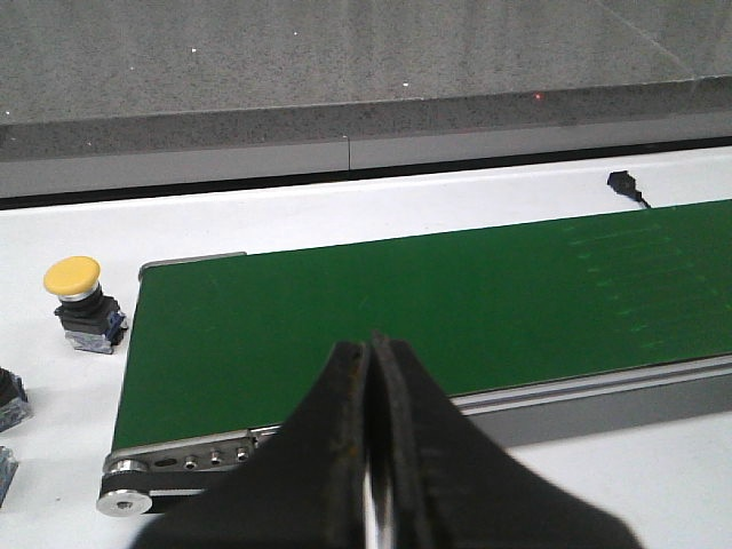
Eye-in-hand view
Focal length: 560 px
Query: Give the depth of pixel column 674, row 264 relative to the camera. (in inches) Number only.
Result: 16.7
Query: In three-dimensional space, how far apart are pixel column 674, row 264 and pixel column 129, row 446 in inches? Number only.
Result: 15.4
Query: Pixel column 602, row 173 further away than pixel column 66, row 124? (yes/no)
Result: yes
